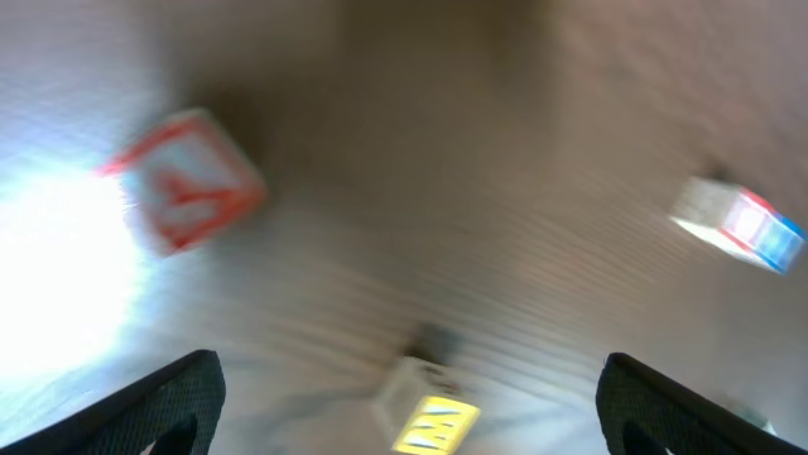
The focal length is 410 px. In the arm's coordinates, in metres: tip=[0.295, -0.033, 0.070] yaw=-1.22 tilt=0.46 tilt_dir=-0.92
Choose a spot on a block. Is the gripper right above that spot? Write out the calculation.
Block: at (187, 180)
Where the gripper would land: (318, 250)
Error right in the picture ≈ -0.041 m
Error up in the picture ≈ 0.039 m
Picture right, in the arm's axes = (cos(yaw), sin(yaw)) = (cos(-1.22), sin(-1.22)) = (0.344, -0.939)
Picture up, in the arm's axes = (-sin(yaw), cos(yaw)) = (0.939, 0.344)
Move = error right × picture right + error up × picture up = -0.041 × (0.344, -0.939) + 0.039 × (0.939, 0.344) = (0.023, 0.052) m
Goal = tip + move = (0.295, -0.033) + (0.023, 0.052) = (0.318, 0.019) m
Distance to move = √(0.023² + 0.052²) = 0.057 m
Lined up (within 0.02 m)? 0.057 ≥ 0.02, so no
